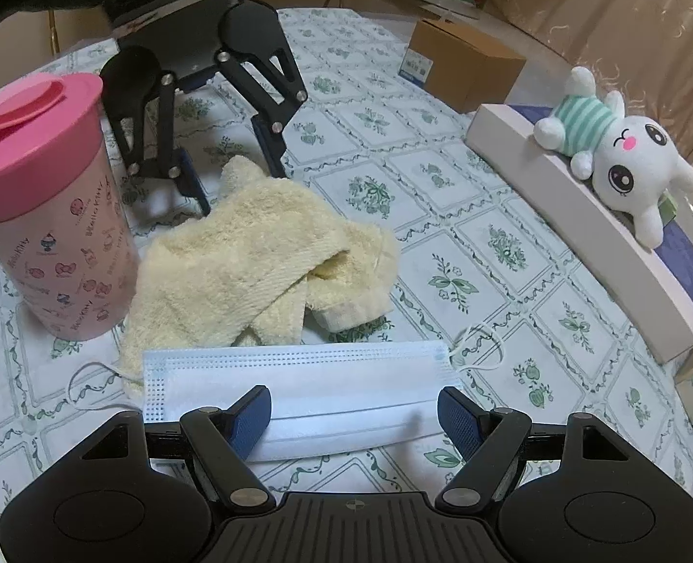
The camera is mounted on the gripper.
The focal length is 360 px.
Please report the distance between the lens and the toy rabbit at (618, 152).
Options: 10.6 inches | 4.9 inches | 22.9 inches
10.6 inches
what is distance of the spot at (460, 425) to the camera
Options: 4.3 inches | 2.6 inches
4.3 inches
Work out how far the spot at (538, 205) is from the camera's viewpoint.
Options: 31.6 inches | 20.9 inches | 13.8 inches
13.8 inches
I need to know: is the spot at (328, 159) over 27 inches from the camera?
Options: Yes | No
No
What's the distance between the spot at (538, 205) and the spot at (460, 425)?
Options: 25.4 inches | 12.7 inches
12.7 inches
For this image, determine the depth of the spot at (258, 89).
Options: 12.0 inches | 5.6 inches | 17.7 inches | 8.2 inches
8.2 inches
